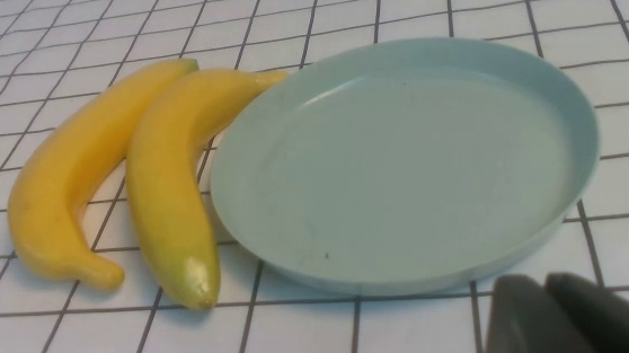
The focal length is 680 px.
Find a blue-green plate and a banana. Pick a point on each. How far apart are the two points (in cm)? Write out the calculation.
Blue-green plate: pixel (407, 166), depth ≈ 32.9 cm
Banana: pixel (67, 168), depth ≈ 35.5 cm
Difference across the image ≈ 17.2 cm
Depth difference = 35.5 − 32.9 = 2.6 cm
Straight-line distance = √(difference across the image² + depth difference²) = √(17.2² + 2.6²) = 17.4 cm
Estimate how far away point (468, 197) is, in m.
0.30
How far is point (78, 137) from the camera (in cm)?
37.4
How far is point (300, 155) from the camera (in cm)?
35.8
